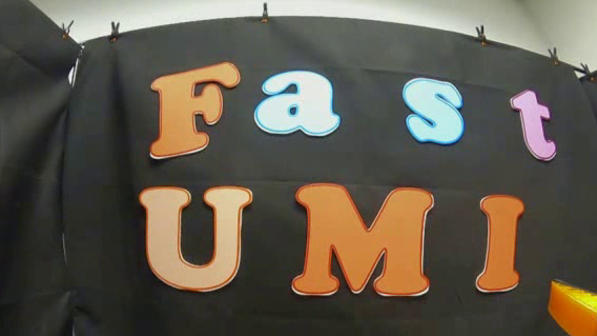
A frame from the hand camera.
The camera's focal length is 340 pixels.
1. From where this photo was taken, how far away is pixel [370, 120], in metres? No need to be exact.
About 0.92 m.
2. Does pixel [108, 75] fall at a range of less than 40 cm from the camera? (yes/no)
No.
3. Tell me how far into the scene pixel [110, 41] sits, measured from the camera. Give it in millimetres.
About 1044 mm.
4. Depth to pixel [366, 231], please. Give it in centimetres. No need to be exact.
About 82 cm.
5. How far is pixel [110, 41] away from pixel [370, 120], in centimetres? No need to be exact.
About 98 cm.
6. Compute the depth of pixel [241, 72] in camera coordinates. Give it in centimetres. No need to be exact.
About 99 cm.
